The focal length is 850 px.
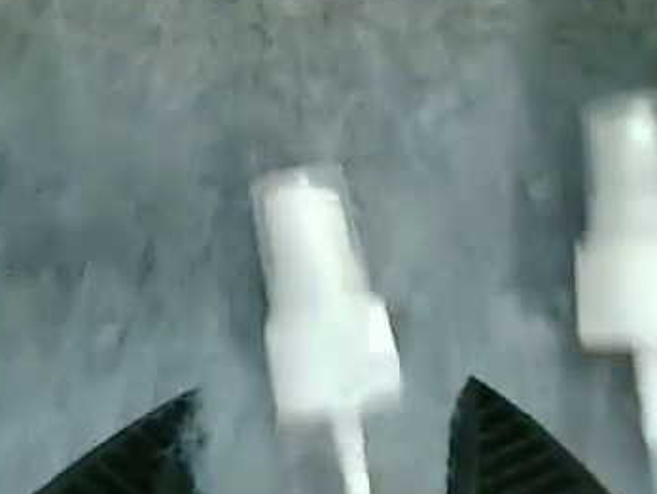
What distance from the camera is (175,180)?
0.161 metres

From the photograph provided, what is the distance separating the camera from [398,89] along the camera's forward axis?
0.163 metres

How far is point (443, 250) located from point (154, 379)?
60 millimetres

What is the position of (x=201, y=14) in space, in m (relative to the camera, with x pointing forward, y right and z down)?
(0.162, -0.024, -0.044)

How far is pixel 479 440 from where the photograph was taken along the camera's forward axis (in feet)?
0.379

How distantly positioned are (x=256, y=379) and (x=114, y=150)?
5.1 centimetres

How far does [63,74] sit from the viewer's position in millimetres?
161

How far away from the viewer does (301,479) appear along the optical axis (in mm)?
161

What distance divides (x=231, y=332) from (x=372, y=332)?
27 millimetres

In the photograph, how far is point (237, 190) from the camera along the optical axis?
161 millimetres

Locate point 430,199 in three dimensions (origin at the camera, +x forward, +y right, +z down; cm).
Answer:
(16.2, 1.9, -0.9)

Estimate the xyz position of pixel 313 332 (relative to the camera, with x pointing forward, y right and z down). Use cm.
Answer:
(15.5, -0.3, 1.5)

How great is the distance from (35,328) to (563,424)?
10.1 cm

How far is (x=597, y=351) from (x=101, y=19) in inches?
4.40

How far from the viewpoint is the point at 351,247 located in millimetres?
161

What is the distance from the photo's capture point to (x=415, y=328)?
16.2cm

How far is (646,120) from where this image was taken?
149mm

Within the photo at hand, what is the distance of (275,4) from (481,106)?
4.3cm
